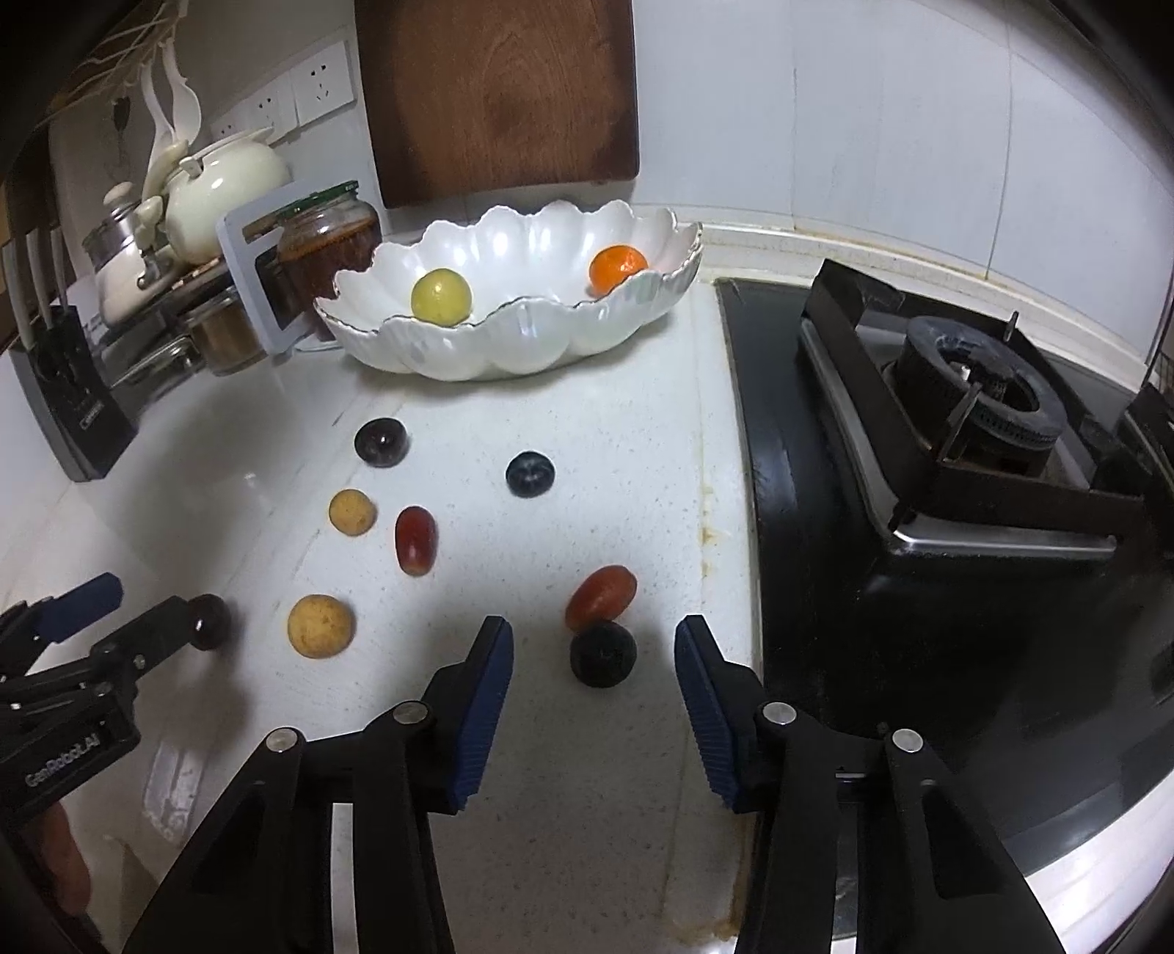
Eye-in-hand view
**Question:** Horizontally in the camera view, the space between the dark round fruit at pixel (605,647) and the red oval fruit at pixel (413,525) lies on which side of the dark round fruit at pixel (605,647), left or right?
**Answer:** Left.

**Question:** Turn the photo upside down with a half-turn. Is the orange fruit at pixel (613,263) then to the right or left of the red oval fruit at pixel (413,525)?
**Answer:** Left.

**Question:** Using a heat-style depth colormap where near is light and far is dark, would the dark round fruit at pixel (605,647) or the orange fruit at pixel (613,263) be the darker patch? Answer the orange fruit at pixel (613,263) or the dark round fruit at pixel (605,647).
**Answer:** The orange fruit.

